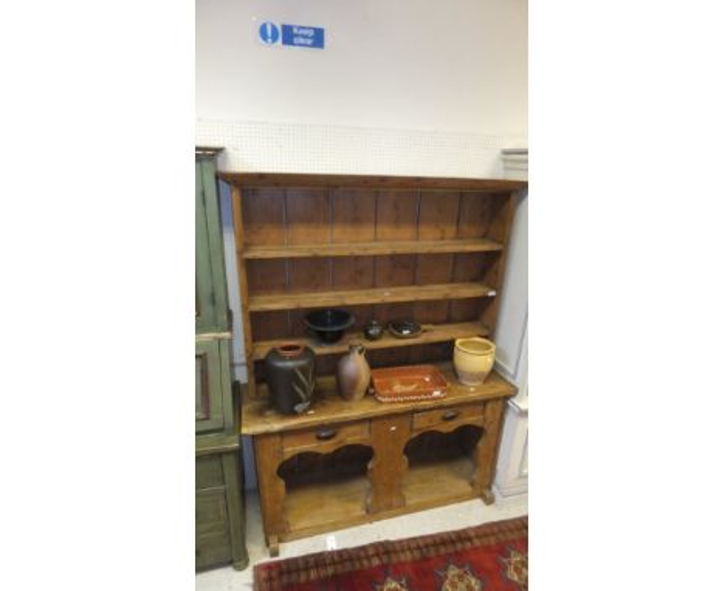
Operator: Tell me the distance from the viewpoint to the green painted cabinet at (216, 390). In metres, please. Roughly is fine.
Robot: 2.30m
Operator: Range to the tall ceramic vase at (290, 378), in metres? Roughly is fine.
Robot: 2.36m
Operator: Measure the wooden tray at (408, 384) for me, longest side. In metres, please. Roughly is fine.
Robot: 0.43m
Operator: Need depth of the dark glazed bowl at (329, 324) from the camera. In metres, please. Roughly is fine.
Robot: 2.73m
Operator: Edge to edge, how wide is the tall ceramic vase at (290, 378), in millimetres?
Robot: 234mm
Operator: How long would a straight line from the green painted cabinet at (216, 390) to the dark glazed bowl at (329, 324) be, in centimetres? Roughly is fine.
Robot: 74cm
